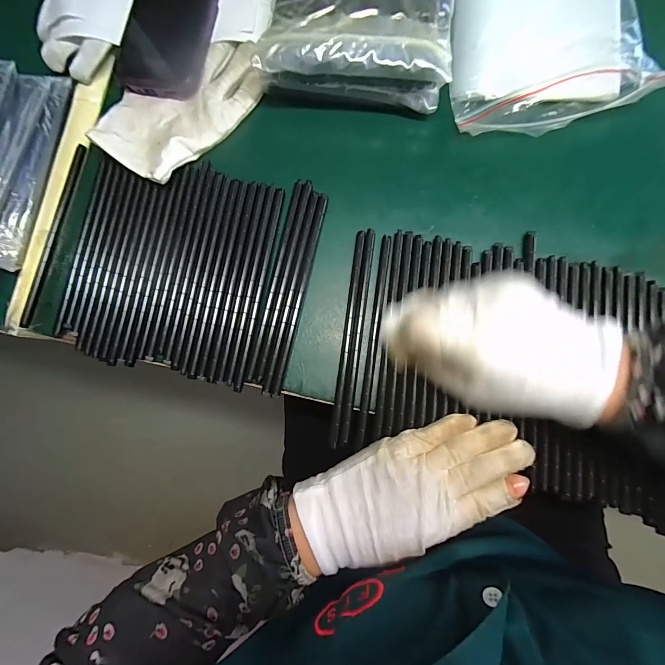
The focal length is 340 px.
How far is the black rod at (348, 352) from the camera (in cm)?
26.8
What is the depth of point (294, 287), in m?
0.275
